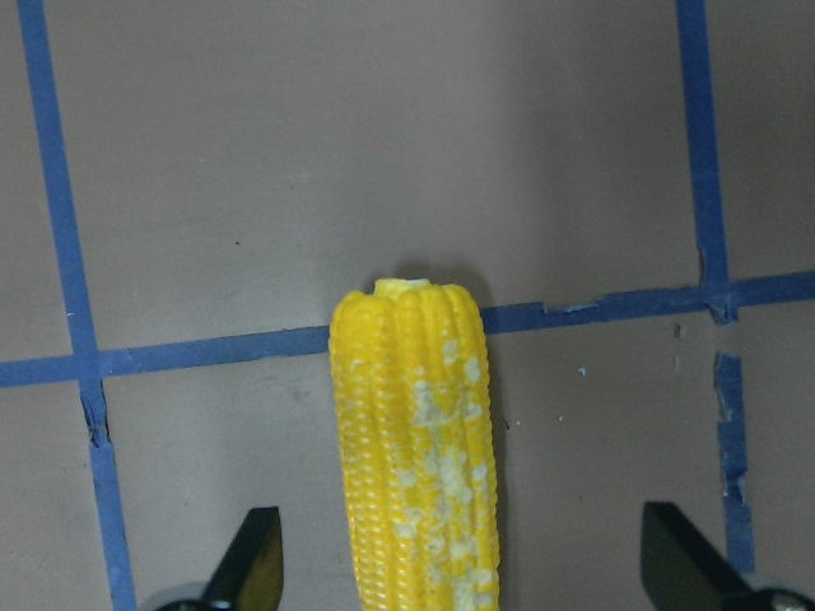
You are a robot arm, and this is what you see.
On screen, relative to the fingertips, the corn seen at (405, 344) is higher.
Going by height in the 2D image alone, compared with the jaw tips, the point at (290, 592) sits lower.
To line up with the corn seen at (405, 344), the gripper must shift left.
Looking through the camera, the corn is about 17.6 cm away.
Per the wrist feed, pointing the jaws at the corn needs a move up.
